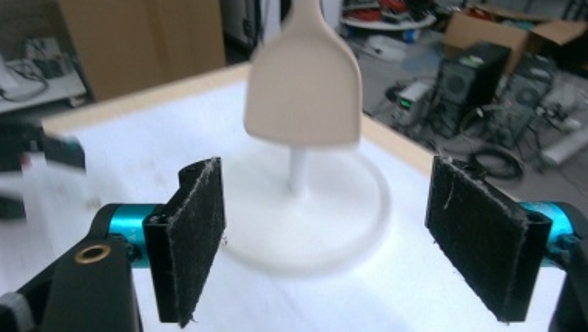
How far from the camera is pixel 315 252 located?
308 mm

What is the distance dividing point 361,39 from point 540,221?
3.110 meters

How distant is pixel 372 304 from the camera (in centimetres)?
28.1

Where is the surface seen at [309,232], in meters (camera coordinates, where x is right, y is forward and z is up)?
(0.015, 0.328, -0.065)

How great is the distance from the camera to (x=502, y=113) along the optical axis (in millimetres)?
1515

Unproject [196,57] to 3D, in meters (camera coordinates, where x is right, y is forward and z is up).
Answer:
(-0.593, 2.041, 0.659)

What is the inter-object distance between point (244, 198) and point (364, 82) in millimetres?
2051

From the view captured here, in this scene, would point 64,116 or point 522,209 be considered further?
point 64,116

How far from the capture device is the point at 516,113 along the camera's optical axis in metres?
1.480

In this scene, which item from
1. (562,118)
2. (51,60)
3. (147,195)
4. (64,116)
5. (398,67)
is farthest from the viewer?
(398,67)

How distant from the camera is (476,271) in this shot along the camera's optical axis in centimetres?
8.1

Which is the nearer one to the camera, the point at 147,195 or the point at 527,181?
the point at 147,195

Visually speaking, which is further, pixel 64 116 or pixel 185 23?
pixel 185 23

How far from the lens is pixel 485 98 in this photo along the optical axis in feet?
5.409

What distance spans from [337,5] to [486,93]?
119.0cm

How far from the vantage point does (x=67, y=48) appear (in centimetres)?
215.2

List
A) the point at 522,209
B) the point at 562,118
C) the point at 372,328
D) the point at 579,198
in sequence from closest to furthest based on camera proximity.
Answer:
the point at 522,209 → the point at 372,328 → the point at 579,198 → the point at 562,118

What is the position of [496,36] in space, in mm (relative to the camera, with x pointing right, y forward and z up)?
(1323, 2194, 849)

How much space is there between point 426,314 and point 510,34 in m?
2.428

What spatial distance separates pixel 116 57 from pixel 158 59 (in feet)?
0.719

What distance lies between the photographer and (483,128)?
5.391ft

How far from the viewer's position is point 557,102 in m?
1.755

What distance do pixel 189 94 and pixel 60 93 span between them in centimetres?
165.5
